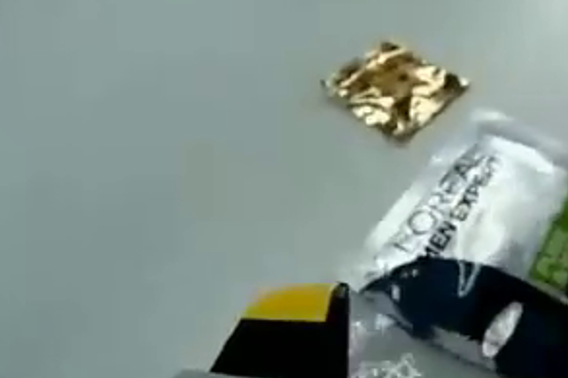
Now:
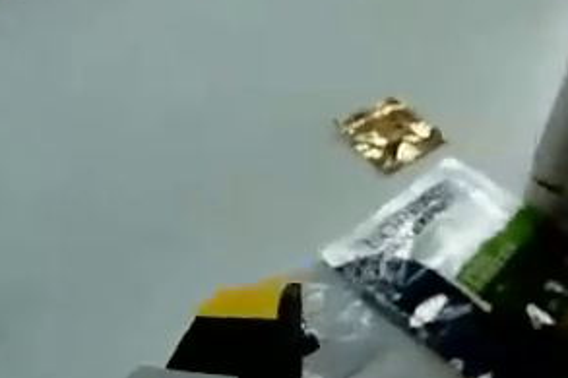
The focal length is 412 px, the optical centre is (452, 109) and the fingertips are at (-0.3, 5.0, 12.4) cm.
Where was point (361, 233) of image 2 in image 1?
[385, 234]
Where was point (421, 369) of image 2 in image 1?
out of view
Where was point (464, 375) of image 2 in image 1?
out of view
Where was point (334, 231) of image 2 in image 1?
[350, 234]
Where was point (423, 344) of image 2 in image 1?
[500, 375]
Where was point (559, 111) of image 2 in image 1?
out of view
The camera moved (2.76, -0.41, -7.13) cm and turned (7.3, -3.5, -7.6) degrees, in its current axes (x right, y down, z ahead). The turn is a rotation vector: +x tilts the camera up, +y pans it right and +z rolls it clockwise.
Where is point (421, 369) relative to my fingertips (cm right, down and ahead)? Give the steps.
Match in image 1: out of view, so can't triangulate
Estimated depth ~ 17.2 cm
Right of the camera ~ -1.5 cm
Down from the camera ~ 12.7 cm
From the fingertips = (right, down, depth) - fingertips = (-1.5, 12.7, 17.2) - (-0.3, 5.0, 12.4) = (-1.2, 7.7, 4.8) cm
Between the fingers? no
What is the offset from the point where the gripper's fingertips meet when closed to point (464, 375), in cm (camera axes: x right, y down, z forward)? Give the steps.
Match in image 1: out of view, so can't triangulate
Estimated depth ~ 17.0 cm
Right of the camera ~ 0.5 cm
Down from the camera ~ 12.9 cm
From the fingertips = (right, down, depth) - fingertips = (0.5, 12.9, 17.0) - (-0.3, 5.0, 12.4) = (0.8, 7.9, 4.6) cm
Between the fingers? no
